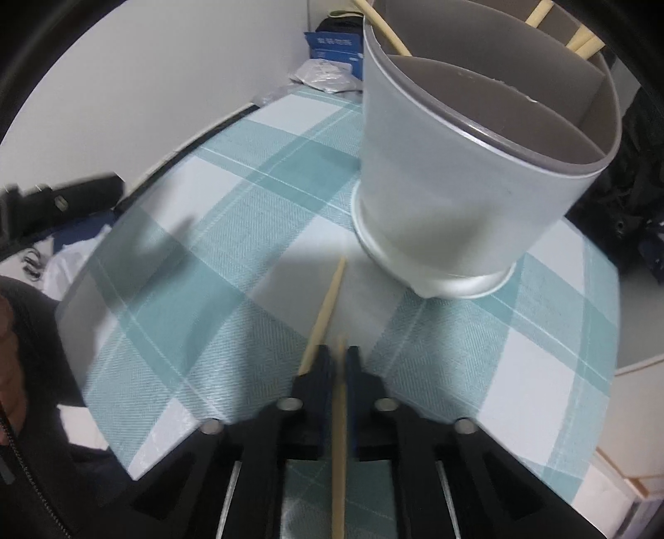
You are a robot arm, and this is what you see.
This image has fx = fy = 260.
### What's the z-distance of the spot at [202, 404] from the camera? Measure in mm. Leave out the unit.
118

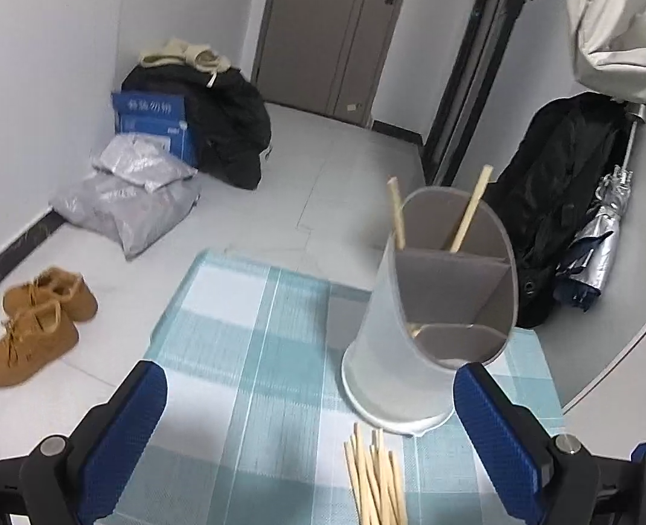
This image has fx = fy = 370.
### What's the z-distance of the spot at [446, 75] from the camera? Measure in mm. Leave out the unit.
2120

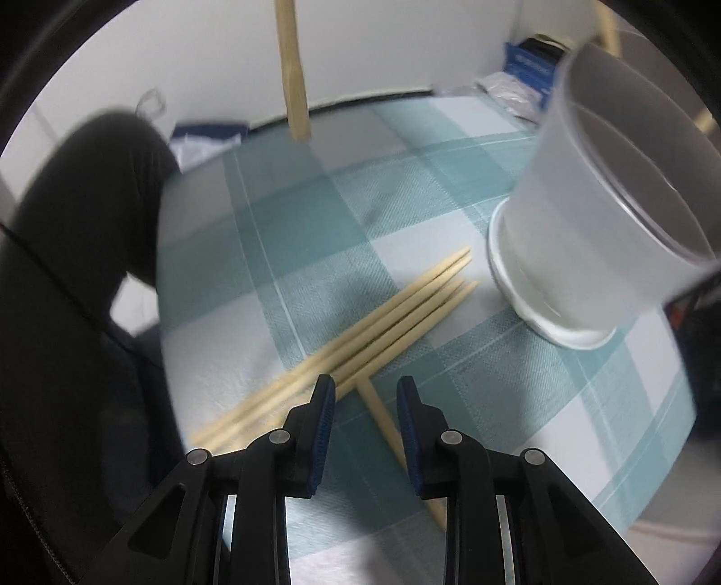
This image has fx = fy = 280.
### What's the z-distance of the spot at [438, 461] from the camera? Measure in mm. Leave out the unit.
72

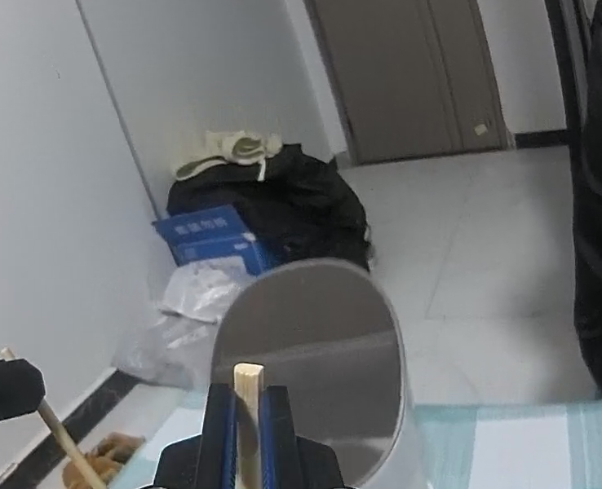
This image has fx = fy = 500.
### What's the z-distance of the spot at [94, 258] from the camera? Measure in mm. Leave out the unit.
1239

